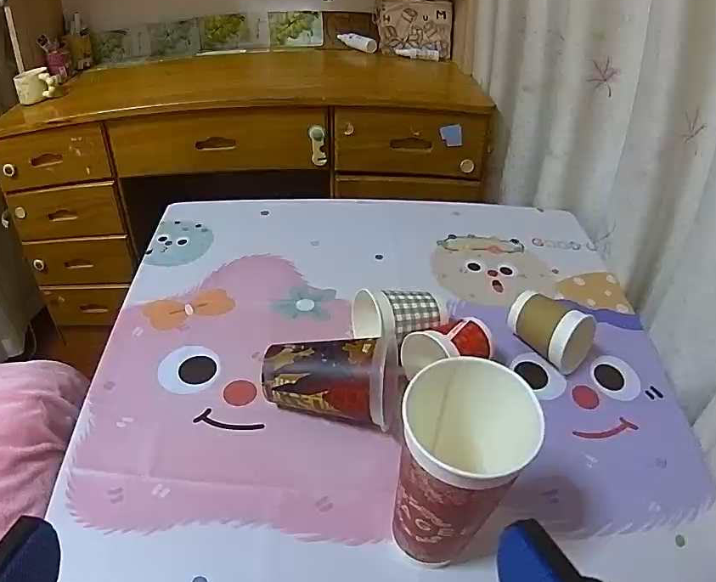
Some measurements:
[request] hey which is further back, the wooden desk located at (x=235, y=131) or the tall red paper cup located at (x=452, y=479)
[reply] From the camera's viewpoint, the farther of the wooden desk located at (x=235, y=131) and the tall red paper cup located at (x=452, y=479) is the wooden desk.
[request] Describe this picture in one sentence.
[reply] Several disposable cups, one upright and the others on their sides, are on a table with a cartoon-patterned cover, with a wooden desk behind it and pale curtains to the right.
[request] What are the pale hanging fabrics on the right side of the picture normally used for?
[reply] Covering a window
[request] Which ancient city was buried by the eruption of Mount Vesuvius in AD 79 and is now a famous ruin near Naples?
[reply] The city was Pompeii.
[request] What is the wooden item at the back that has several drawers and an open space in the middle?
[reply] It is a wooden desk.
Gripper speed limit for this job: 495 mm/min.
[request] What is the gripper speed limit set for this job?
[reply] 495 mm/min
